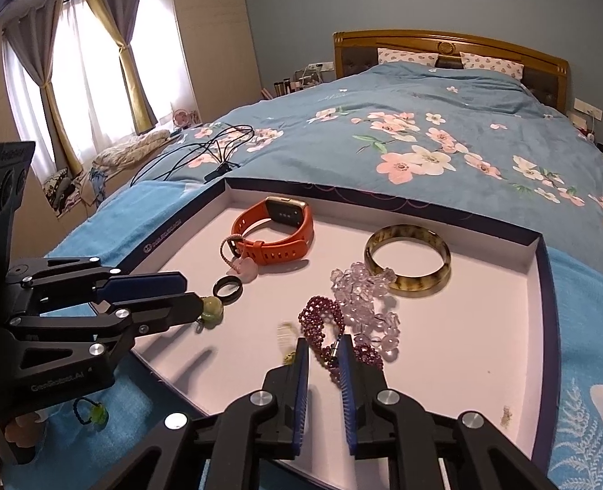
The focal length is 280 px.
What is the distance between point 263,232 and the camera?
240 millimetres

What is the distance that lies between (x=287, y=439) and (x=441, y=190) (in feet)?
1.292

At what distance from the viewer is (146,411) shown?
12.6 cm

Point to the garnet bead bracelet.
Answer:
(321, 322)

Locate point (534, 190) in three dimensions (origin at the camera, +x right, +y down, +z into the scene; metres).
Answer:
(0.431, -0.120, 0.377)

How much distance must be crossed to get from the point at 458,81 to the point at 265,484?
6.005 ft

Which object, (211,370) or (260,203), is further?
(260,203)

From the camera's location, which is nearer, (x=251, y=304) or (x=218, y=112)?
(x=251, y=304)

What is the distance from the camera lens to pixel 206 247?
23.9 cm

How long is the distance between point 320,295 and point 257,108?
1197mm

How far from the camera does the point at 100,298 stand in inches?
5.12

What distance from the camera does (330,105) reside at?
846 mm

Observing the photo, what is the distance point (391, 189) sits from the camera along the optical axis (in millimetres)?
387

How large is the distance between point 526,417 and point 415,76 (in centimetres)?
180.4

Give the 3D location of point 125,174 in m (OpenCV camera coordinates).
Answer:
(-1.344, -0.575, 1.766)

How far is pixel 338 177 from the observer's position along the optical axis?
0.429 meters

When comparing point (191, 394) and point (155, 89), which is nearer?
point (191, 394)

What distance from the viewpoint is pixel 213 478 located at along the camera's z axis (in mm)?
42
